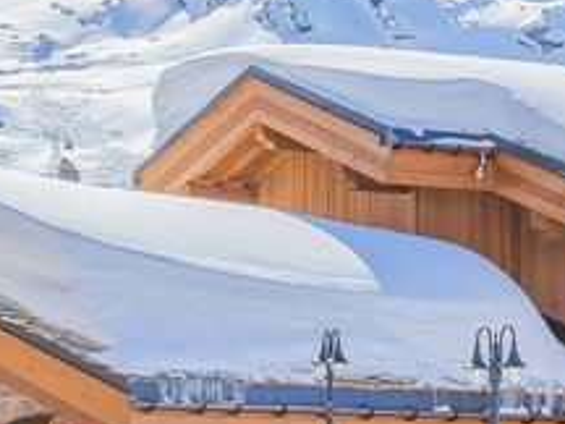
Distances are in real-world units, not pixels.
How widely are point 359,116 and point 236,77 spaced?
8.69ft

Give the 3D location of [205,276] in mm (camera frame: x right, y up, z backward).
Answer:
(-789, -655, -23791)

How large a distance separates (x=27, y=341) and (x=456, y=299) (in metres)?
5.55

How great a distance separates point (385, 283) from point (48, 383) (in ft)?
15.7

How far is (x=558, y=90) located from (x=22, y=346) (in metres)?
10.4

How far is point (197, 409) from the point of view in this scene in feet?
71.3

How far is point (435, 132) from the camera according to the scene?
27301 mm

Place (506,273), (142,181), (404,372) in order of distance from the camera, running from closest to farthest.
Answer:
(404,372) → (506,273) → (142,181)

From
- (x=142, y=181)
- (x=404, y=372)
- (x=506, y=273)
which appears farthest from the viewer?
(x=142, y=181)

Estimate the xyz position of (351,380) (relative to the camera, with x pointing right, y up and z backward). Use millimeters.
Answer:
(679, -1653, -22813)

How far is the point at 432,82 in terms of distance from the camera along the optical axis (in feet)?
94.8

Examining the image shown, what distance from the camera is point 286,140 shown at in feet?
98.0

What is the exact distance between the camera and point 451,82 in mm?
28768

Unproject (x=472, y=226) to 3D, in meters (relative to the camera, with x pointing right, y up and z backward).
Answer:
(2.28, -0.17, -28.14)

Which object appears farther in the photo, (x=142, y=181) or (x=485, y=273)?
(x=142, y=181)

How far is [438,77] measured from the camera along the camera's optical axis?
29174mm

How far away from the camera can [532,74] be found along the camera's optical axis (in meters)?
31.0

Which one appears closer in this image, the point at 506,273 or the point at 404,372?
the point at 404,372

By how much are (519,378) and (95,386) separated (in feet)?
13.4

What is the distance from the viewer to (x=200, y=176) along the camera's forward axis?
3112cm

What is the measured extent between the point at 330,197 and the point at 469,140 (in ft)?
9.11

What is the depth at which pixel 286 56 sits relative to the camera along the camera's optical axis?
30.6m

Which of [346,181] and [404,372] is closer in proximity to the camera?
[404,372]
